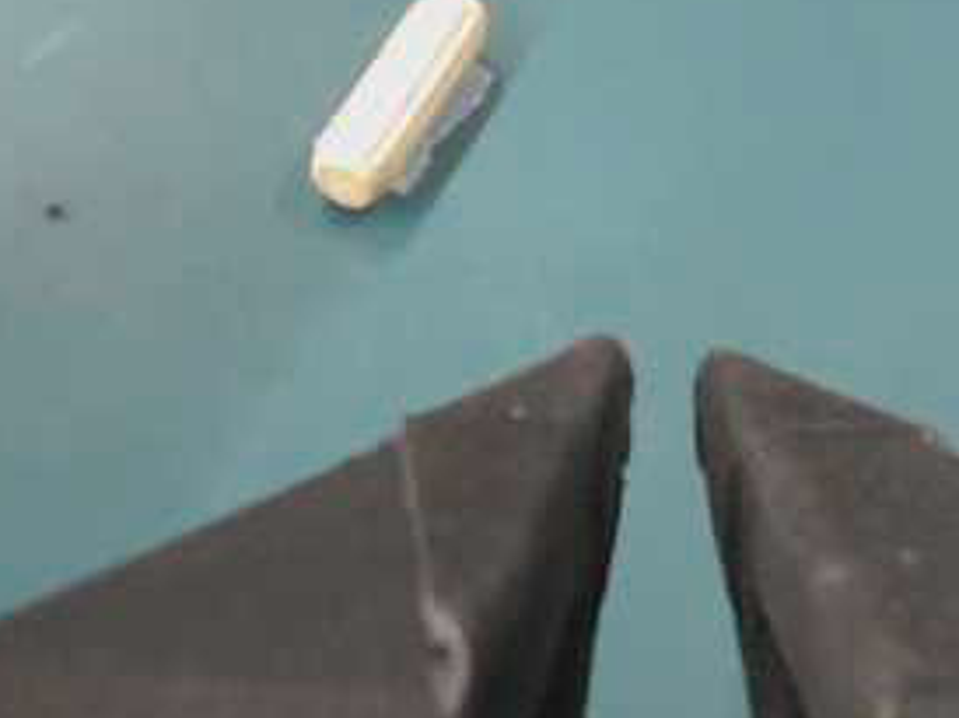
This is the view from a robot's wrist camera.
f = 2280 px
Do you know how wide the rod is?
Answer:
0.011 meters
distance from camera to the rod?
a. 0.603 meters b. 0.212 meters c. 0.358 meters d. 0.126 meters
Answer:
b
